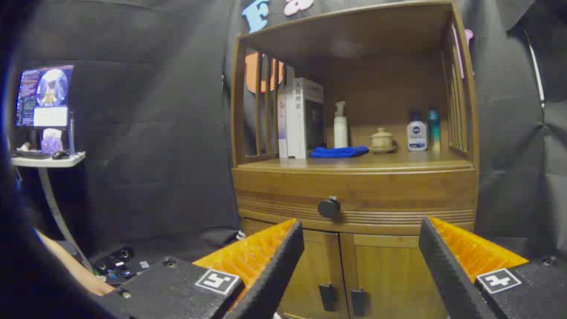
1. Which of the teal bottle at 433,128 or the round dark knob at 329,208 is the shorter distance from the camera?
The round dark knob.
2. Nearer to camera: the spot at 252,167, or the folded blue cloth at 337,152?
The spot at 252,167.
3. From the camera, how far is the spot at 299,24 (centimetres)?
50.9 cm.
